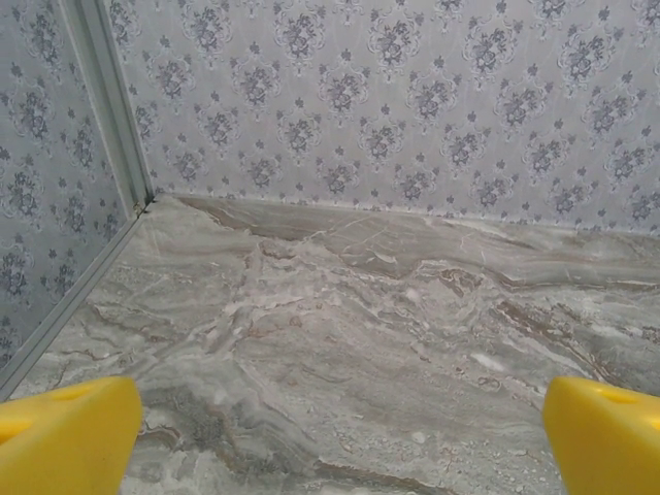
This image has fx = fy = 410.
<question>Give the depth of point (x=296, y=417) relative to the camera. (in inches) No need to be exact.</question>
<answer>About 14 in</answer>
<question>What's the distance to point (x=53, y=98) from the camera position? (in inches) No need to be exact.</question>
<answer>About 18 in</answer>
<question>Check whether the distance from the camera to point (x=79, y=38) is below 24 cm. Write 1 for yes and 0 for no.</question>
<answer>0</answer>
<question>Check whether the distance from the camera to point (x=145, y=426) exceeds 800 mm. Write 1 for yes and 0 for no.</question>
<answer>0</answer>
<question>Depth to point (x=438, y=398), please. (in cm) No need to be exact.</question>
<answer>About 37 cm</answer>
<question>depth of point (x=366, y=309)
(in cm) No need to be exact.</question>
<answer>About 45 cm</answer>
